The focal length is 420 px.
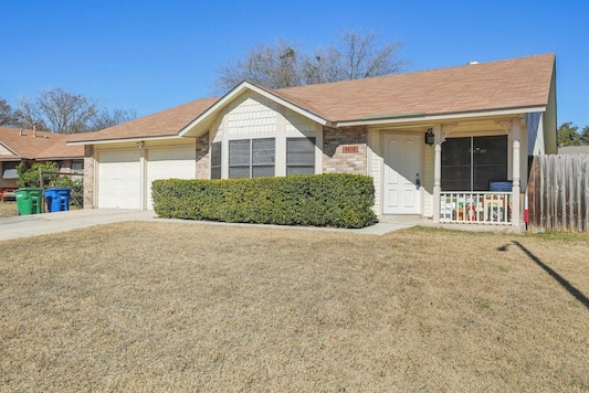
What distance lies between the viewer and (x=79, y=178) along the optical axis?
21.3 m

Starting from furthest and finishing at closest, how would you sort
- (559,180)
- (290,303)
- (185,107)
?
(185,107), (559,180), (290,303)

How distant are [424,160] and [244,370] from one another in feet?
33.2

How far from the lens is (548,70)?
11547 mm

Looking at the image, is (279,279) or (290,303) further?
(279,279)

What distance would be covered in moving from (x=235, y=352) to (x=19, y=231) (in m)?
9.46

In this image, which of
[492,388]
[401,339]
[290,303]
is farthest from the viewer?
[290,303]

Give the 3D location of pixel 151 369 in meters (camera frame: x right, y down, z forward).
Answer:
(-1.06, 1.29, 3.22)

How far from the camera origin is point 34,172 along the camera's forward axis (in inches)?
886

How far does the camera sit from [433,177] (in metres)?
12.0

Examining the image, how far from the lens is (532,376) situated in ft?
10.1

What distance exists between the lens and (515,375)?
310 cm

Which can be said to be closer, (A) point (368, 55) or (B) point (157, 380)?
(B) point (157, 380)

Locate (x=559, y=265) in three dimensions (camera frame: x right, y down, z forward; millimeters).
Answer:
(3968, 1029, 6311)

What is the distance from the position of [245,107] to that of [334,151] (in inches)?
124

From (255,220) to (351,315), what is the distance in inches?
285

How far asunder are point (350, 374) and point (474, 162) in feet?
32.9

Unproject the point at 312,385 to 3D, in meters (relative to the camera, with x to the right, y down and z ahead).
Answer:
(0.12, 1.32, 2.99)

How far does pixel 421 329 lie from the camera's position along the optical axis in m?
3.97

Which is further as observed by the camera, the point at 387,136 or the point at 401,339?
the point at 387,136

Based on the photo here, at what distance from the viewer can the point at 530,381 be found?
9.91ft

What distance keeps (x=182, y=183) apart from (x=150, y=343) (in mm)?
9432

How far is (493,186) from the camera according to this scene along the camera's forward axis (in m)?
11.0
